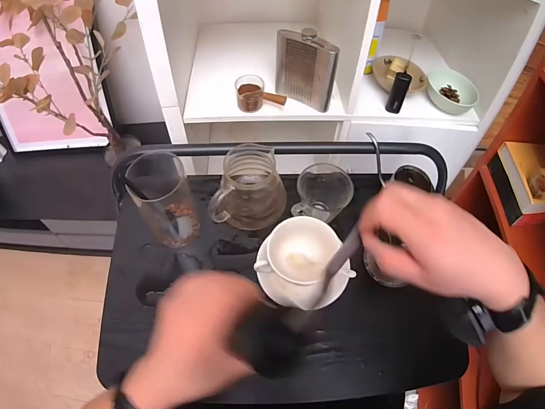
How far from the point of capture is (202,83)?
0.730m

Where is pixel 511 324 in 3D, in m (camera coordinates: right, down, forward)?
(0.215, 0.111, 0.239)

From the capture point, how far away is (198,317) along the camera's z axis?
234 mm

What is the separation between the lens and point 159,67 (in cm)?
55.7

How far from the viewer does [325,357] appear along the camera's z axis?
471mm

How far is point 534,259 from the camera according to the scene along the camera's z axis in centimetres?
71.3

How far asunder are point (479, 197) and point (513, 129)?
0.210 metres

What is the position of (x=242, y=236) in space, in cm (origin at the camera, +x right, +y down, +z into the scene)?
(-4.9, 5.4, 57.4)

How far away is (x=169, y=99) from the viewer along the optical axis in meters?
0.627

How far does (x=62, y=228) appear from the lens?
3.747 ft

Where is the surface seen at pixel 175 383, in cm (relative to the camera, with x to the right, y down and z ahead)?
(-7.7, 14.6, 24.4)

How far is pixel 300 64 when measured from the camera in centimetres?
63.0

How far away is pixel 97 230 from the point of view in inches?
48.18
